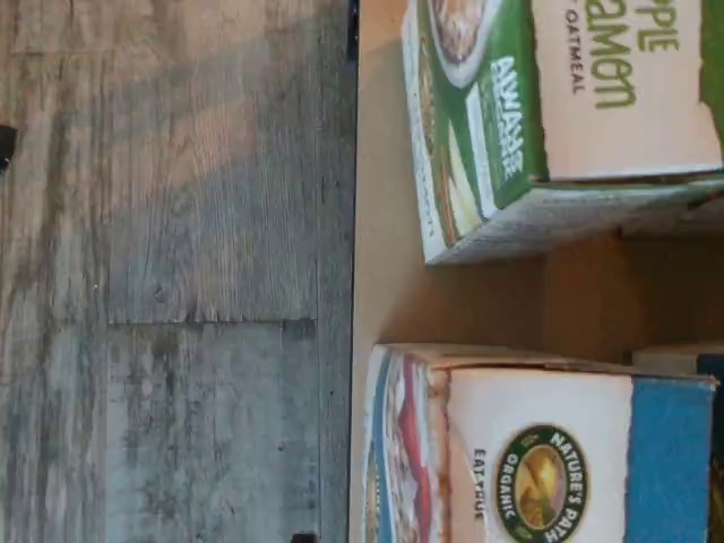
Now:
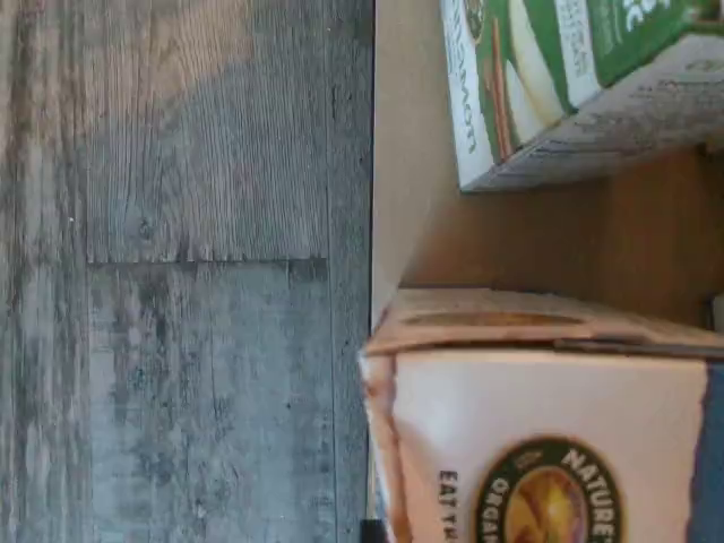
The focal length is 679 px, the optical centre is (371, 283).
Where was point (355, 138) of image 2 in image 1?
[341, 218]
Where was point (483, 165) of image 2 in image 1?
[439, 247]
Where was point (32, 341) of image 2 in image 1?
[56, 392]
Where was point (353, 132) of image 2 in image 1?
[339, 213]
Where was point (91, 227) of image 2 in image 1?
[112, 293]
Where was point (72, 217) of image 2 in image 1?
[97, 284]
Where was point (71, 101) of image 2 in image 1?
[100, 186]
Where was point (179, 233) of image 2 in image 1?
[188, 298]
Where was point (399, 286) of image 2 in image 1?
[377, 342]
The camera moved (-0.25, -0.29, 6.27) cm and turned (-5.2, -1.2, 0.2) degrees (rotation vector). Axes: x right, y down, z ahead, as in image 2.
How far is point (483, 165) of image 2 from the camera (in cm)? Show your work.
Same point in image 1: (439, 247)
Lens distortion: small
Corrected for the turn = (439, 247) rotated by (5.2, 1.2, -0.2) degrees = (454, 184)
Parallax in x = 454 - 483 = -29 px
Pixels from centre = 454 - 371 = 83 px
Depth = (focal length * move right - pixels from centre * move ahead) / parallax = (679 * (-0.25) - 83 * 6.27) / (-29) = (-169.75 - 520.41) / (-29) = -690.16 / (-29) = 23.8 cm
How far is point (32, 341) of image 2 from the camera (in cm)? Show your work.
Same point in image 1: (56, 392)
Lens distortion: small
Corrected for the turn = (56, 392) rotated by (5.2, 1.2, -0.2) degrees = (77, 330)
Parallax in x = 77 - 32 = 45 px
Pixels from centre = 77 - 371 = -294 px
Depth = (focal length * move right - pixels from centre * move ahead) / parallax = (679 * (-0.25) - (-294) * 6.27) / 45 = (-169.75 - (-1843.38)) / 45 = 1673.63 / 45 = 37.2 cm
